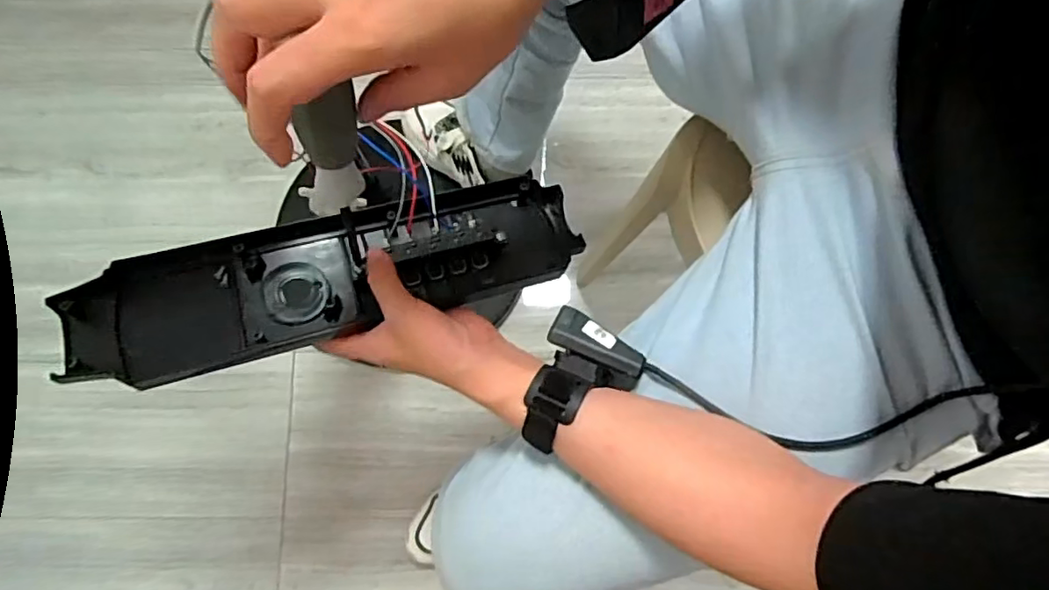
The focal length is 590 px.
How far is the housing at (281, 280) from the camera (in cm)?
44.1
